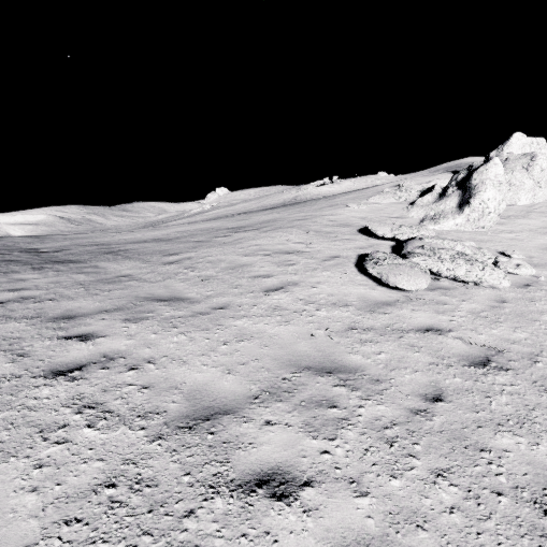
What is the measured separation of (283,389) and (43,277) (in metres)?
8.43

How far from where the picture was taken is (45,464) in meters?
3.26

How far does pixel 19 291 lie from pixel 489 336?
993 cm

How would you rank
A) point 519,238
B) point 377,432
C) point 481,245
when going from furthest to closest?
point 519,238
point 481,245
point 377,432

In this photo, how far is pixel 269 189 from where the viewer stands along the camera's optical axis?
6919 cm

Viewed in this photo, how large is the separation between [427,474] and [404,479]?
239 millimetres

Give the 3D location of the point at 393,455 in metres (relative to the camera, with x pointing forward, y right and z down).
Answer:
(3.25, 1.20, 1.80)

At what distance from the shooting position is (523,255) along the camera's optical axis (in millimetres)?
9919

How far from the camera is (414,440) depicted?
3.43 meters

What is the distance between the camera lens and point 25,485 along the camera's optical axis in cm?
305

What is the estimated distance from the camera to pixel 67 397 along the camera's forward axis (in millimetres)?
4198

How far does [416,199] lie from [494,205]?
15.4ft

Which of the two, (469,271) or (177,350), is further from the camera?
(469,271)

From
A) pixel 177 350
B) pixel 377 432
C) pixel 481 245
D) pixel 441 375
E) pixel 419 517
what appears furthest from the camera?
pixel 481 245

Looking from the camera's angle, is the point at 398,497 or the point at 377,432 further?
the point at 377,432

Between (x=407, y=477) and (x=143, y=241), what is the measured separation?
47.6 feet

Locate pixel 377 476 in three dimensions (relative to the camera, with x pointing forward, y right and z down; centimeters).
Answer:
(302, 97, 188)

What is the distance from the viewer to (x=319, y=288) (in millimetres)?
7536

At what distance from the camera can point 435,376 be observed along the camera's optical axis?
4500mm

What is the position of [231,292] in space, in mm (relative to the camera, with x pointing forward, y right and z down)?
(7616, -894, 440)

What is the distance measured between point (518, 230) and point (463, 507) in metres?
12.6

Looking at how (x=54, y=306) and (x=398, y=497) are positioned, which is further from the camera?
(x=54, y=306)

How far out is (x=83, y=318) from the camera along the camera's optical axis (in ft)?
21.4
